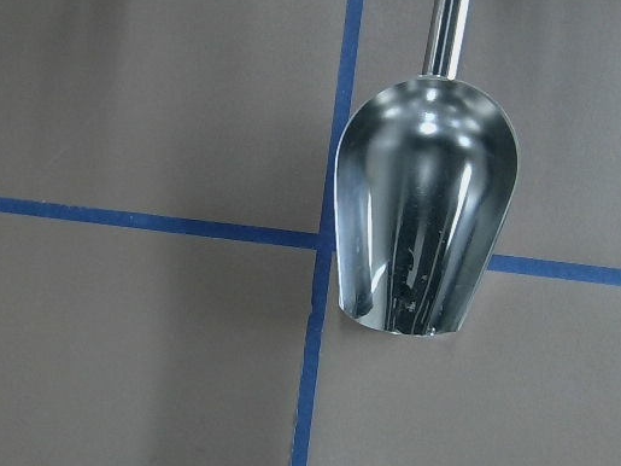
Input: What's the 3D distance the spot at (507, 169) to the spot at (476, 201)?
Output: Roughly 2.2 cm.
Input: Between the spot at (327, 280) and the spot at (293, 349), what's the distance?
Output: Roughly 4.8 cm in a straight line.
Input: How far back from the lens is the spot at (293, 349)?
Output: It's about 34.7 cm away.
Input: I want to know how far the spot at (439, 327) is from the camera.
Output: The depth is 31.9 cm.
